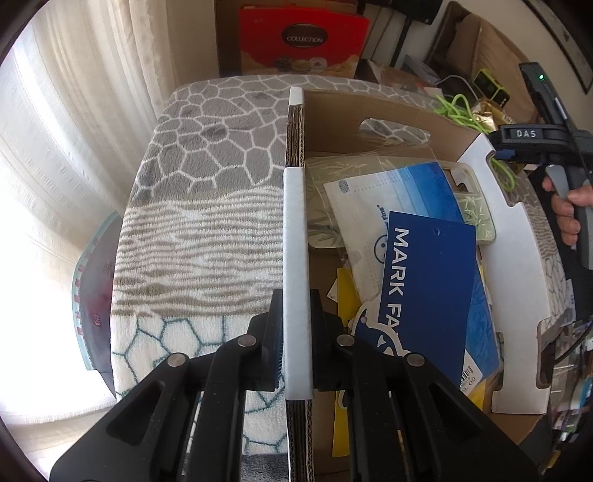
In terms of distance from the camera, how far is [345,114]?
15.1cm

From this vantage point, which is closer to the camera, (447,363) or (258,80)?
(447,363)

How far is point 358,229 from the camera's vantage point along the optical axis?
5.10 inches

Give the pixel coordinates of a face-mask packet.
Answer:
[393,200]

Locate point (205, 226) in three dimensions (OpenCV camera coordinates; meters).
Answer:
(-0.063, -0.009, 0.153)

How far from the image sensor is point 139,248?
0.461 ft

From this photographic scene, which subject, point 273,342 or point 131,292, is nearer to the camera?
point 273,342

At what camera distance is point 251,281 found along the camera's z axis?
0.460 ft

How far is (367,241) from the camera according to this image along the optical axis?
0.127 metres

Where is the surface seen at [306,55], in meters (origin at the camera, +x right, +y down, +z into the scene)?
(0.033, -0.487, 0.459)

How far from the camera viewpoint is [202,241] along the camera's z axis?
148 mm

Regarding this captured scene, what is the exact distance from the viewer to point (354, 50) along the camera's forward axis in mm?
447

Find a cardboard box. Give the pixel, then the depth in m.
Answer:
[389, 111], 0.145 m

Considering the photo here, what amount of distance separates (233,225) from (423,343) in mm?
143

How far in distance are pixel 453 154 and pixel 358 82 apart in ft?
0.548

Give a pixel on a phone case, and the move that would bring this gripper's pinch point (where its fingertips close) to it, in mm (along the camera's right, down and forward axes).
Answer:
(478,208), offset (157, -62, 16)

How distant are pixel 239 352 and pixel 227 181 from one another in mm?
134

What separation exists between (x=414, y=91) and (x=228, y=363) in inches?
32.67

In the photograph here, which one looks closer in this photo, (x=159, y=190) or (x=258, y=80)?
(x=159, y=190)

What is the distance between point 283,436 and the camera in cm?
10.0
